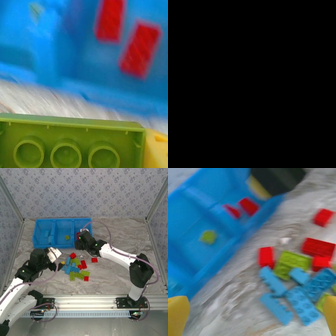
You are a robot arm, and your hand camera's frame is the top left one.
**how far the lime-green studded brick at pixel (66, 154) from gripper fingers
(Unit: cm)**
1.3 centimetres

